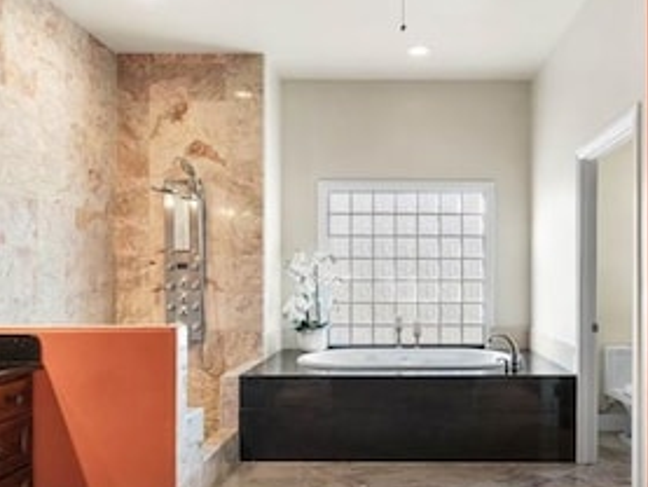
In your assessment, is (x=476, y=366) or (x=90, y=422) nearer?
(x=90, y=422)

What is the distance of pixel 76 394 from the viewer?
3265mm

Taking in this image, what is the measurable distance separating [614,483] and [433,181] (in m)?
2.98

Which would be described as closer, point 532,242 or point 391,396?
point 391,396

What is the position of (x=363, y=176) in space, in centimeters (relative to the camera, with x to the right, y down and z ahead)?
(39, -58, 580)

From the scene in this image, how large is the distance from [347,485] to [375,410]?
596 mm

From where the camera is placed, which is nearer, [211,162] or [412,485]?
[412,485]

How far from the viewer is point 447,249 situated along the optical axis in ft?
19.1

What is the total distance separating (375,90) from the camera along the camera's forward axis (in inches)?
229

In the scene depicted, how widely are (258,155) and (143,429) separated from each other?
2496 millimetres

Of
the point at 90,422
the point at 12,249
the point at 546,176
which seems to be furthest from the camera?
the point at 546,176

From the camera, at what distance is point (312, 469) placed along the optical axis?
163 inches

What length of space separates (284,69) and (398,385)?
2.85 metres

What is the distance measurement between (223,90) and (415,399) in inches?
110

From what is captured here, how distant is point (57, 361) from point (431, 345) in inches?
133

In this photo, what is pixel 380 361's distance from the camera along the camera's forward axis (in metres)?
5.07

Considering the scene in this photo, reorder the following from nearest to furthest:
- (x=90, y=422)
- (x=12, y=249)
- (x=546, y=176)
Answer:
(x=90, y=422), (x=12, y=249), (x=546, y=176)

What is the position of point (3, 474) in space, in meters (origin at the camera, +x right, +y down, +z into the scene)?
(-1.36, 1.01, 3.01)

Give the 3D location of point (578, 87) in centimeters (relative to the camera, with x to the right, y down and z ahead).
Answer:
(166, -100, 408)

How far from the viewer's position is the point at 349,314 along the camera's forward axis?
5912mm

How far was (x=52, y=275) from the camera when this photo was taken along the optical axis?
438 centimetres

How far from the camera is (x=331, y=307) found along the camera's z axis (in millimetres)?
5741

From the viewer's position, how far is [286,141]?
5.91 m
